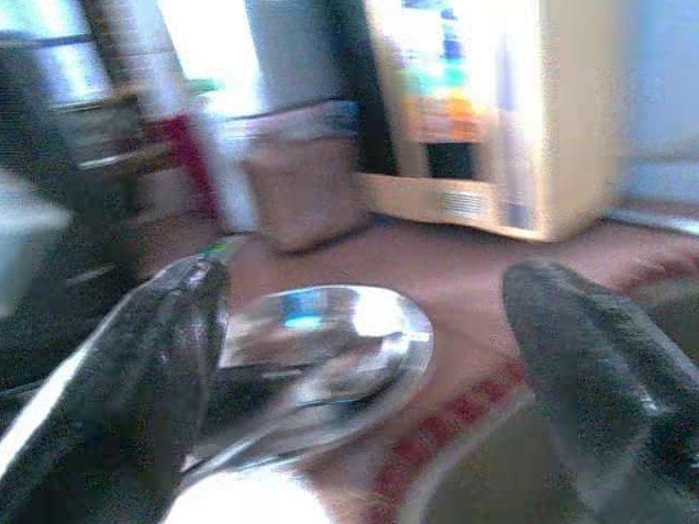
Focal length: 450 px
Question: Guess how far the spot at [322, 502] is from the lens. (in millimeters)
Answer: 173 mm

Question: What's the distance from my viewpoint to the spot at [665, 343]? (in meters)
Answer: 0.063 m

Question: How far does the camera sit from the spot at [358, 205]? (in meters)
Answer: 0.470 m

